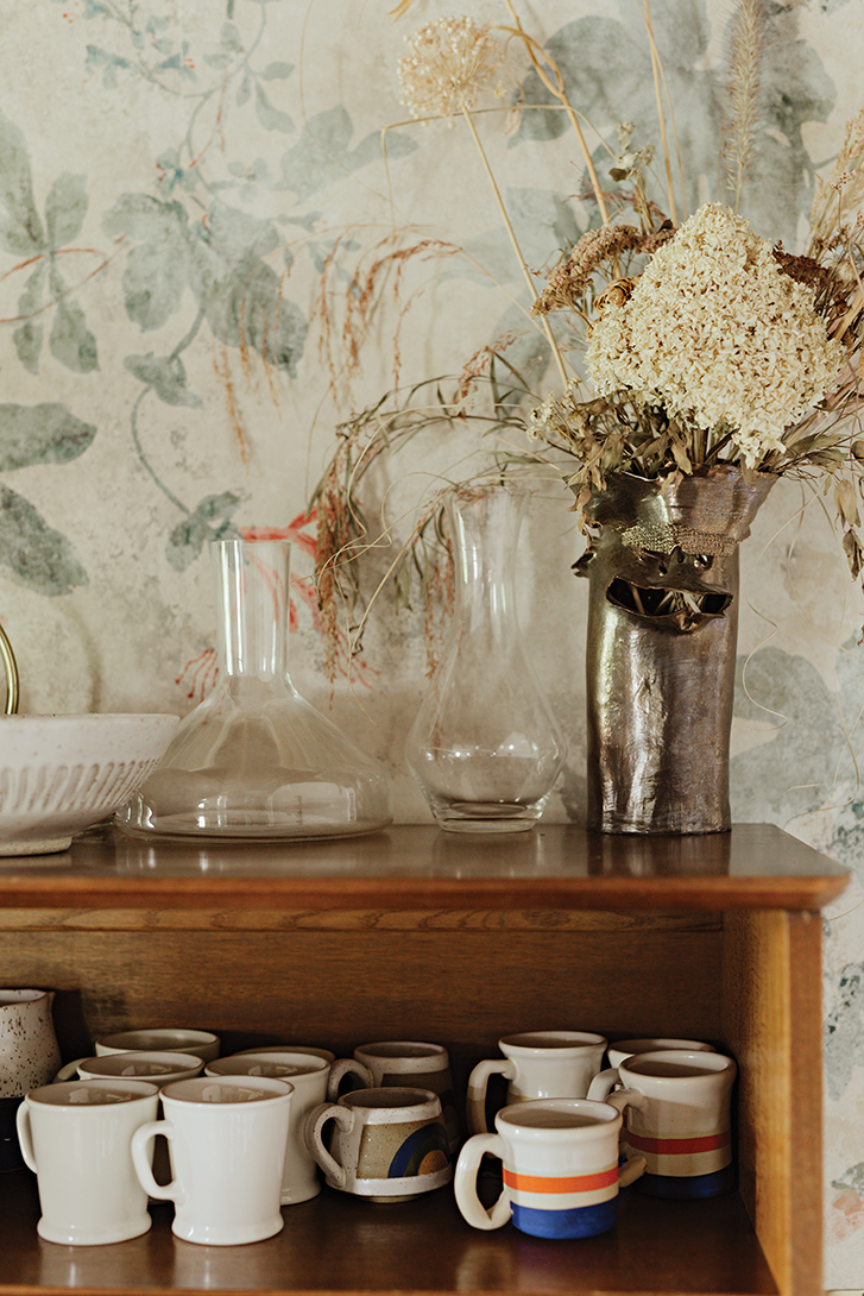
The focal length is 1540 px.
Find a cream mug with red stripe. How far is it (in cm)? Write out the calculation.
Pixel: (550, 1168)
Edges: (456, 1196), (642, 1156)
Apparent span = √((642 - 456)² + (1196 - 1156)²) = 190 px
Real span ≈ 12.8 cm
Distance from the camera = focal length × real span / apparent span = 1540 × 12.8 / 190 = 103.7 cm
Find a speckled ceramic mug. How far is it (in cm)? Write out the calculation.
Pixel: (383, 1143)
Edges: (304, 1134), (448, 1151)
Apparent span = √((448 - 304)² + (1151 - 1134)²) = 145 px
Real span ≈ 10.3 cm
Distance from the camera = focal length × real span / apparent span = 1540 × 10.3 / 145 = 109.4 cm
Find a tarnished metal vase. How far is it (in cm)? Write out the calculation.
Pixel: (664, 648)
Edges: (649, 832), (680, 479)
Apparent span = √((680 - 649)² + (832 - 479)²) = 354 px
Real span ≈ 26.4 cm
Distance from the camera = focal length × real span / apparent span = 1540 × 26.4 / 354 = 114.8 cm
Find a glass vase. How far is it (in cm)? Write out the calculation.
Pixel: (486, 686)
Edges: (484, 489), (486, 831)
Apparent span = √((486 - 484)² + (831 - 489)²) = 342 px
Real span ≈ 26.2 cm
Distance from the camera = focal length × real span / apparent span = 1540 × 26.2 / 342 = 118.0 cm
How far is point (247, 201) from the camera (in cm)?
134.7
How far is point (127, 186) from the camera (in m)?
1.354
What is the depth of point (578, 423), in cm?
114.0
